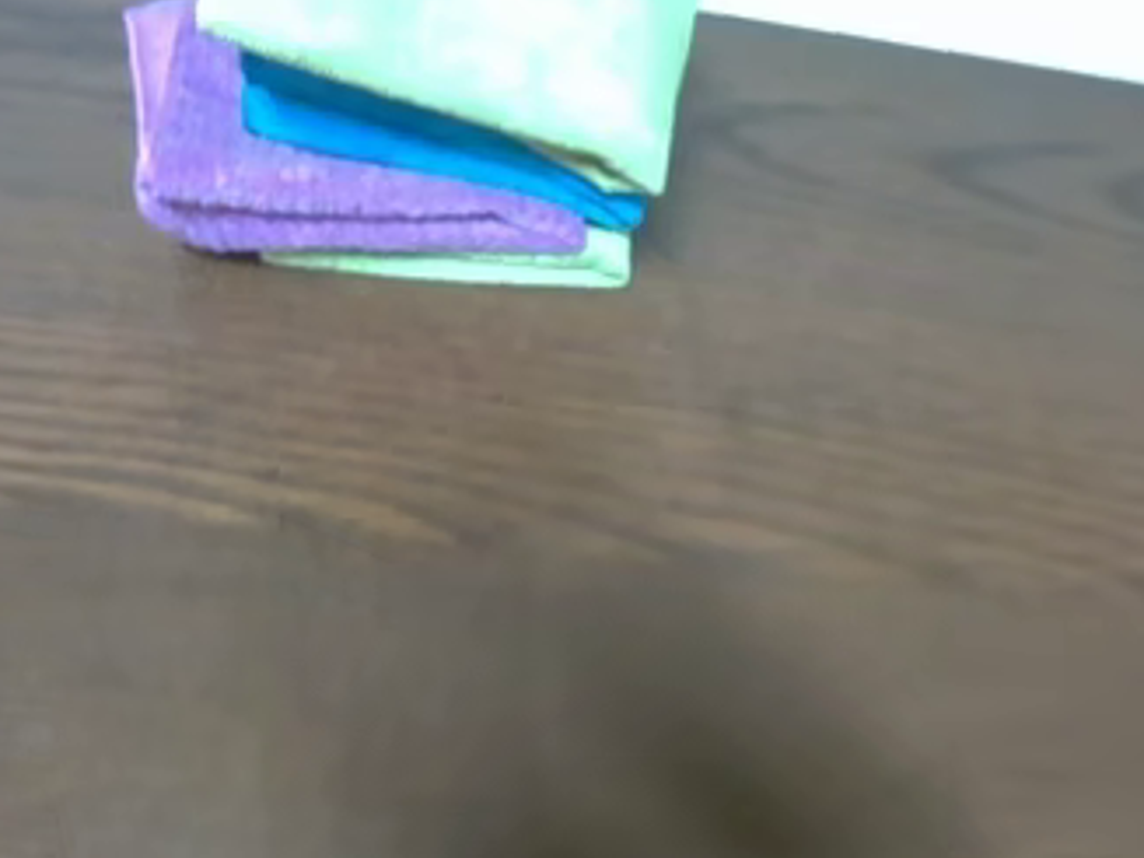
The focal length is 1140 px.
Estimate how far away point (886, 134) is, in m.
0.55
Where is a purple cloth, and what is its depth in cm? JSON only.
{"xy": [246, 194], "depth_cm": 38.0}
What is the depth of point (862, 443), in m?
0.43
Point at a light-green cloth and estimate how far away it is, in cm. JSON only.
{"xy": [533, 50], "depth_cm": 37.1}
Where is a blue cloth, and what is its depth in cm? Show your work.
Location: (309, 110)
Edge pixels: (246, 92), (643, 218)
Size in the image = sqrt((643 - 246)**2 + (218 - 92)**2) = 417 px
Actual size ~ 13.9 cm
Depth = focal length * actual size / size in the image = 1140 * 13.9 / 417 = 38.0 cm
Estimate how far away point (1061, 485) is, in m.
0.44
